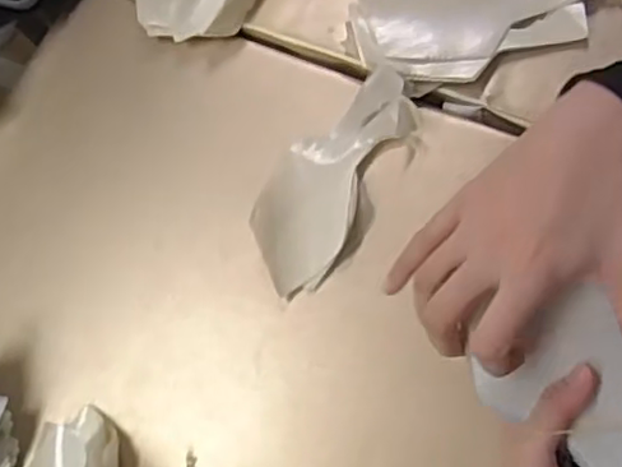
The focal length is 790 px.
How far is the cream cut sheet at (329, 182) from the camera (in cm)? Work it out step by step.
Endpoints: (398, 73), (273, 284)
Real span ≈ 18.9 cm
Span in pixels = √((398 − 273)² + (284 − 73)²) = 245 px
Depth = focal length × real span ÷ span in pixels = 790 × 18.9 ÷ 245 = 60.9 cm
